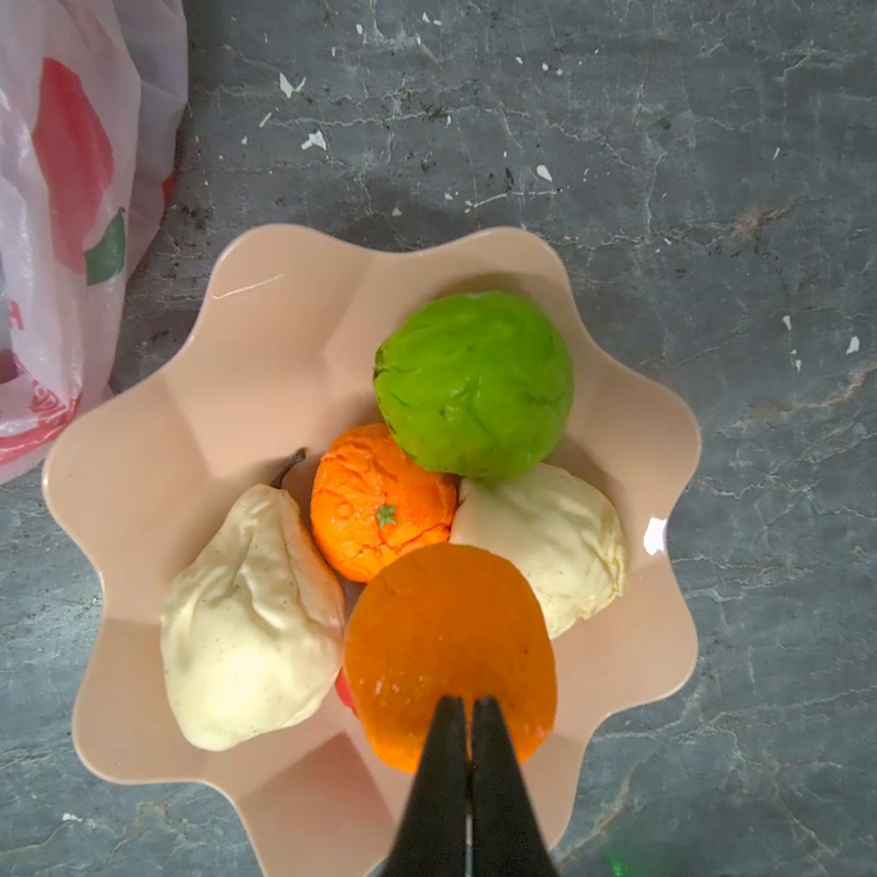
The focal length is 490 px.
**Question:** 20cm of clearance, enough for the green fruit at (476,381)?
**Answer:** yes

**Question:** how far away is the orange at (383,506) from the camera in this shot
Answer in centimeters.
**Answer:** 19.5cm

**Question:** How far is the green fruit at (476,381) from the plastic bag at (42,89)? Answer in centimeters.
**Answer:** 13.8cm

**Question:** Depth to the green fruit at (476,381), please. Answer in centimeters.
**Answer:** 15.6cm

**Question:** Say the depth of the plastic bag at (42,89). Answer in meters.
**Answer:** 0.131m

